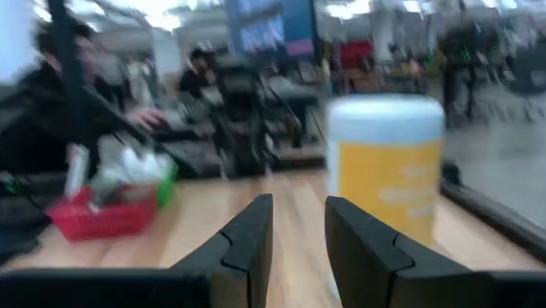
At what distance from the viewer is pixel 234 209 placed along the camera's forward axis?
588 millimetres

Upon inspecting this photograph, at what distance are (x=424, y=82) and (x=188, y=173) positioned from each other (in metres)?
4.73

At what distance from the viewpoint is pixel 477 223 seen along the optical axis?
480mm

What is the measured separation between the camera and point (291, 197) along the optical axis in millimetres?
619

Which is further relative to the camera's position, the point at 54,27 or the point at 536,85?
the point at 536,85

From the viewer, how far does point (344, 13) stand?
423.8 centimetres

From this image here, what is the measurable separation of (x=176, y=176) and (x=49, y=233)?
28.3cm

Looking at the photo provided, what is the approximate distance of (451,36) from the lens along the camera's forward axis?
426.6 cm

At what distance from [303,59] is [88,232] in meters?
0.83

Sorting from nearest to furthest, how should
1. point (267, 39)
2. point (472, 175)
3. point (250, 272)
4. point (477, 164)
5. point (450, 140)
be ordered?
1. point (250, 272)
2. point (267, 39)
3. point (472, 175)
4. point (477, 164)
5. point (450, 140)

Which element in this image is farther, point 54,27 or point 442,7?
point 442,7

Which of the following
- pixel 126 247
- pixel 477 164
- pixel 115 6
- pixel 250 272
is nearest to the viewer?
pixel 250 272

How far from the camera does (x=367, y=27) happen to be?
4.38 m

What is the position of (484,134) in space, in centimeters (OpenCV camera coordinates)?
(281.1, -26.0, 410.8)

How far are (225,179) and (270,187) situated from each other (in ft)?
0.42

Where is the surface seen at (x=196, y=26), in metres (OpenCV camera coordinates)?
(-1.008, -1.670, 4.028)

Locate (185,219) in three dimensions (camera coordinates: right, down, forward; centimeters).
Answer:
(-15.8, 11.8, 55.8)

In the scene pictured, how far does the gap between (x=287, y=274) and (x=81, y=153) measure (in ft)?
1.84

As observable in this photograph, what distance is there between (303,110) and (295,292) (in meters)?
0.99

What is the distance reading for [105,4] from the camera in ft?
12.11

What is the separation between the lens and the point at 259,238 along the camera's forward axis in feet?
0.23

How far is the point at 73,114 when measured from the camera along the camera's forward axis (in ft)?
2.22

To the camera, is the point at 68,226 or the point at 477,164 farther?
the point at 477,164
